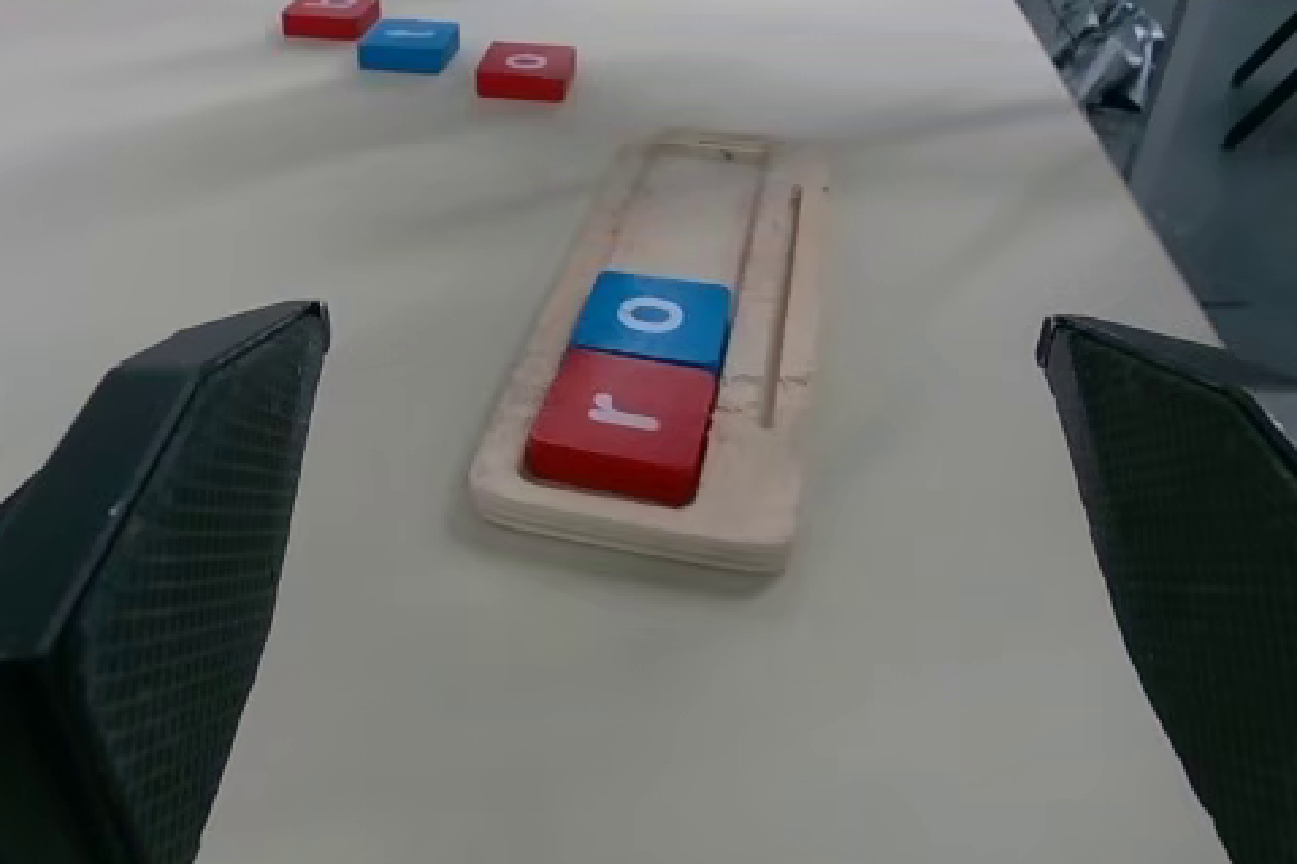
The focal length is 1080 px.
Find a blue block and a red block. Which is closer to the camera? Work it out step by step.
Blue block: at (670, 320), depth ≈ 21.4 cm
Red block: at (621, 429), depth ≈ 18.6 cm
Comparison: 18.6 < 21.4
Closer to the camera: red block
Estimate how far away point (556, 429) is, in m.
0.185
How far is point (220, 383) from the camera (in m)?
0.076
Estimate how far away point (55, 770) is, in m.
0.059
